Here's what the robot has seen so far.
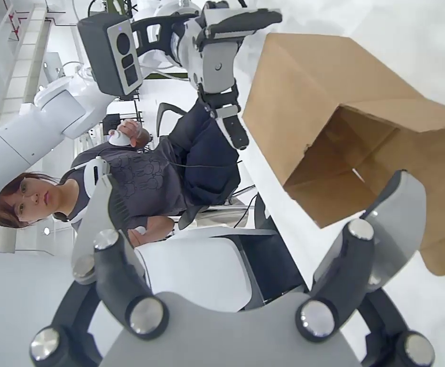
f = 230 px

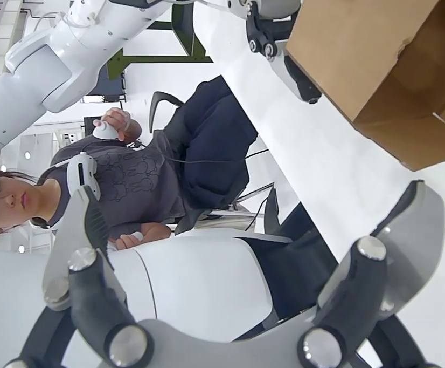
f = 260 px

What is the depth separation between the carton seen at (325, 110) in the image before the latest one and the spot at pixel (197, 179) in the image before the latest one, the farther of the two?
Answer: about 72.6 centimetres
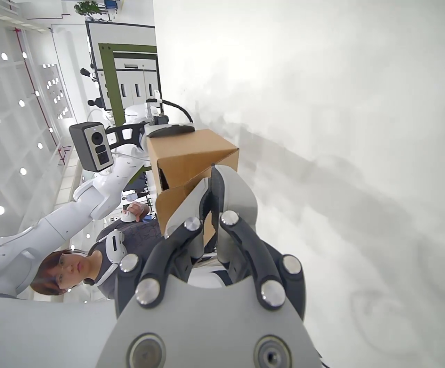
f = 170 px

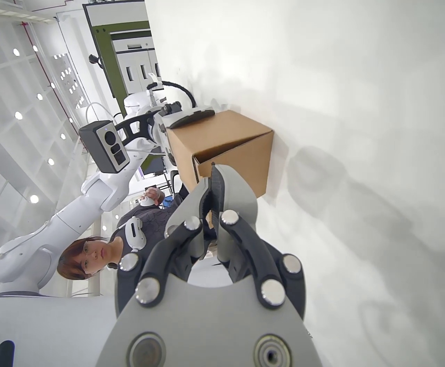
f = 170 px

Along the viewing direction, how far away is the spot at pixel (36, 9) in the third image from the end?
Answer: about 561.2 centimetres
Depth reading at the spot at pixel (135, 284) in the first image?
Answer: about 7.2 centimetres
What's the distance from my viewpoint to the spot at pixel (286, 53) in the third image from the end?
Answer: about 18.4 centimetres
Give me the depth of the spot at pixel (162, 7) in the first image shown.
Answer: about 25.5 centimetres
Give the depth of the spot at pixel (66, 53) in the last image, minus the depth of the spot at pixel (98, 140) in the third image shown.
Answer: 472.2 centimetres
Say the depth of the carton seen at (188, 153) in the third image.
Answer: about 15.4 centimetres
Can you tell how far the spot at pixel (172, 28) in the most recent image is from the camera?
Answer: about 28.5 centimetres
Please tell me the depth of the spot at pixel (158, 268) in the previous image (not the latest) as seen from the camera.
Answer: about 6.2 centimetres
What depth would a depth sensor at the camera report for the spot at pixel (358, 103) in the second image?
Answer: about 13.5 centimetres
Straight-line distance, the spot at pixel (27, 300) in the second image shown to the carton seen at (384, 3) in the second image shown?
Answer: about 40.9 centimetres
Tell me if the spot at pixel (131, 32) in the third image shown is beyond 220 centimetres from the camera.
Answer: no
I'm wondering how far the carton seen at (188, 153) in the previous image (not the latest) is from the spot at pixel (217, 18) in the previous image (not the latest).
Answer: about 21.2 centimetres
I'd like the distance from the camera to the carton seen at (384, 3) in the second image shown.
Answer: about 10.7 centimetres
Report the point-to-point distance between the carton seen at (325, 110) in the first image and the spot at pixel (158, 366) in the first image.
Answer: about 12.1 centimetres
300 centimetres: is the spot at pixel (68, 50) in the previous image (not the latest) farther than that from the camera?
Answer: yes
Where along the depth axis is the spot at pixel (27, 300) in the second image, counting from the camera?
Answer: about 29.3 centimetres
